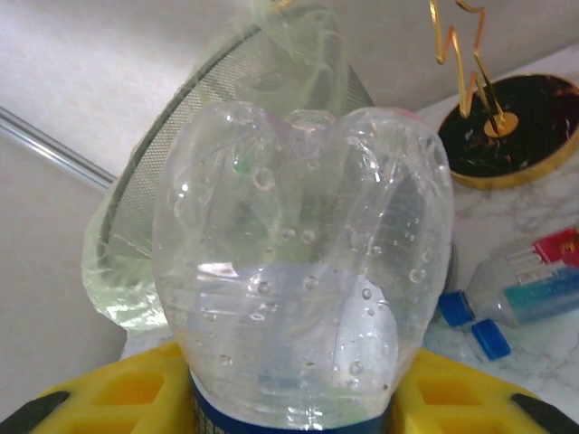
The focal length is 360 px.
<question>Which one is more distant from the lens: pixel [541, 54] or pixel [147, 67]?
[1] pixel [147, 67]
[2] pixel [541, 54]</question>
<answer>1</answer>
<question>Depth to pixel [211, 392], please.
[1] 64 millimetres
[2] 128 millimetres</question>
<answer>1</answer>
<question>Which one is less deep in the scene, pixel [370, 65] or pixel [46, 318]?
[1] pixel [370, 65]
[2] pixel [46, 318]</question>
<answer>1</answer>
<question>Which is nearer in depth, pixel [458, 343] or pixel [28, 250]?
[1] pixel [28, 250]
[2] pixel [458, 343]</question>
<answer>2</answer>
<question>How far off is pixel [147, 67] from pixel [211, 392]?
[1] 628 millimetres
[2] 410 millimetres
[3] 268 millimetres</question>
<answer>1</answer>
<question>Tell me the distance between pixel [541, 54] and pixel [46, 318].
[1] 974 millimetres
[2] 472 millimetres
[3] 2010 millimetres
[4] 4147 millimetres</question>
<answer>1</answer>
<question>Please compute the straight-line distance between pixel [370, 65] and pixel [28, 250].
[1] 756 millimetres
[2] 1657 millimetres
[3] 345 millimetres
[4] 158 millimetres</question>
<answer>1</answer>
